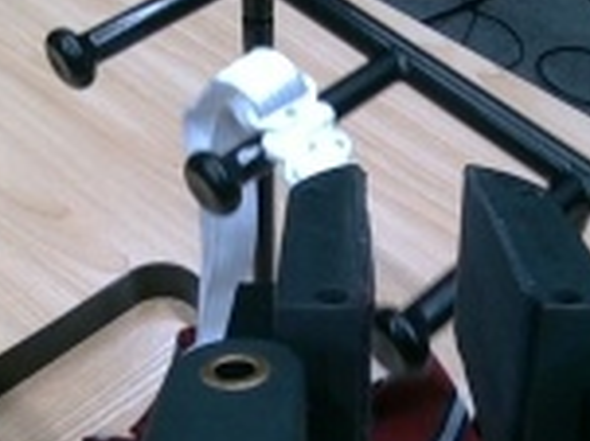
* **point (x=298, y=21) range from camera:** 493 millimetres.
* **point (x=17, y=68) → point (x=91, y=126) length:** 60 millimetres.
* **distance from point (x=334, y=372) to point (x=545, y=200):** 35 millimetres.
